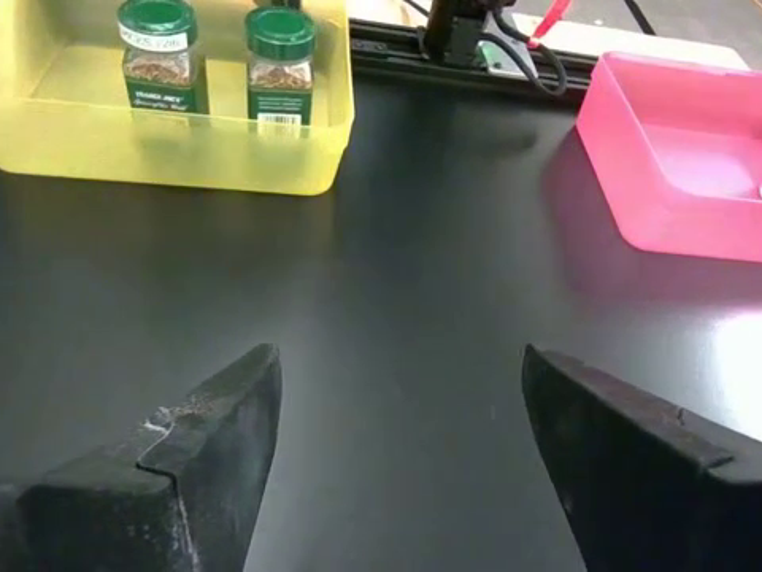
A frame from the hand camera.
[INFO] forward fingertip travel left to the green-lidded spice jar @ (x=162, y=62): 23.4 cm
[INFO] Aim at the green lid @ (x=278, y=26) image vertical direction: Up
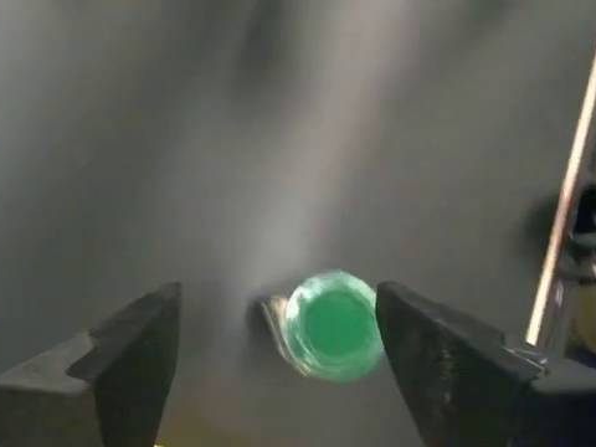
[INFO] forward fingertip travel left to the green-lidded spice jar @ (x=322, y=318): 5.0 cm
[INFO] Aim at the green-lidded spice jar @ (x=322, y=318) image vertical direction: Down
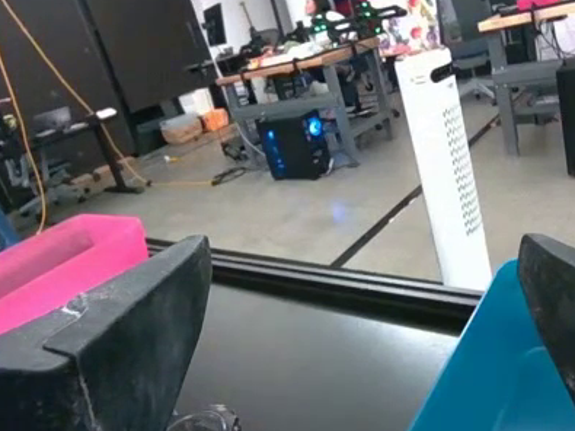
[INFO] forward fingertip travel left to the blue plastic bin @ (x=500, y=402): 12.2 cm
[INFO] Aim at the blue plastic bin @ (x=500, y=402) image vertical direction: Down
